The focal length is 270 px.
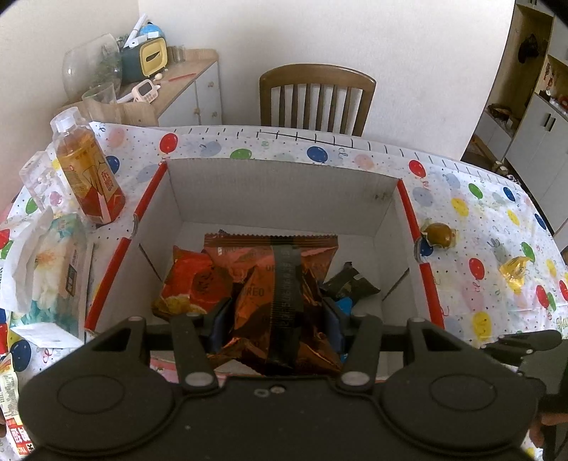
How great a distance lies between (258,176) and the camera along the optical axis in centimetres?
28.4

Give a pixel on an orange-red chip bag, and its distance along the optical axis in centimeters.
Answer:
(187, 279), 22.8 centimeters

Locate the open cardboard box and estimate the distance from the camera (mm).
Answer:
(284, 188), 295 mm

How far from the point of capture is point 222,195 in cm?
30.6

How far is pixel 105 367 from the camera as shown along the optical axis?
56 mm

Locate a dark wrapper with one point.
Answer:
(351, 284)

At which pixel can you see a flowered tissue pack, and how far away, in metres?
(57, 270), 0.208 metres

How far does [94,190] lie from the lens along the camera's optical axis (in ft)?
0.956

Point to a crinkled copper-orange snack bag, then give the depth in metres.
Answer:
(280, 284), 0.126 metres

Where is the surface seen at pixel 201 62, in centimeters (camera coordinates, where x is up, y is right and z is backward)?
(67.7, -29.1, -80.1)

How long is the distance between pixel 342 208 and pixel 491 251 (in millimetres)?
290

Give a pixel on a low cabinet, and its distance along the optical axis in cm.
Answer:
(184, 89), 63.3 cm

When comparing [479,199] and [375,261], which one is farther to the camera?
[479,199]

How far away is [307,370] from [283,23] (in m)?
1.079

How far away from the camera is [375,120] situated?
104.6 cm

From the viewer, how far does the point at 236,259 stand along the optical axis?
0.137 meters

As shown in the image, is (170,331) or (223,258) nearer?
(170,331)

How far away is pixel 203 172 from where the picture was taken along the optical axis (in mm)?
283

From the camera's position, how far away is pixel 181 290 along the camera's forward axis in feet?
0.737

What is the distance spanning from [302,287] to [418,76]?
1.161m

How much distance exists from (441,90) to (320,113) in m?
0.586

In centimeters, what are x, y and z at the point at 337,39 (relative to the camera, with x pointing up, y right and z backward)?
(77.2, 22.2, -77.6)

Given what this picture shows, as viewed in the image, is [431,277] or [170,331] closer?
[170,331]
